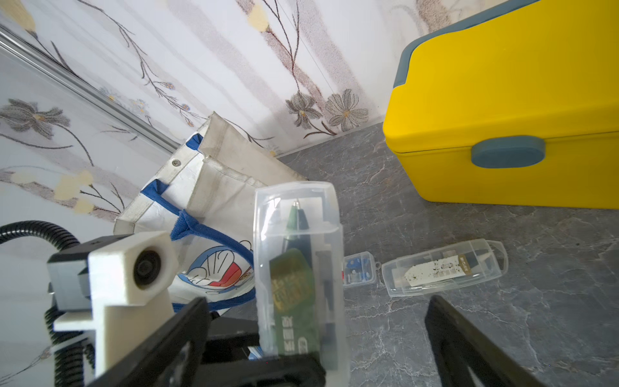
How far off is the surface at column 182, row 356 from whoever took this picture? 8.3 cm
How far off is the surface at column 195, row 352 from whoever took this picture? 8.9 cm
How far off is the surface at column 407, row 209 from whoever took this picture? 33.8 cm
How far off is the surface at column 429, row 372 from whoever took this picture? 23.5 cm
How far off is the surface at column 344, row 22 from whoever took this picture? 36.3 cm
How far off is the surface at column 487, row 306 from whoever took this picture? 23.3 cm
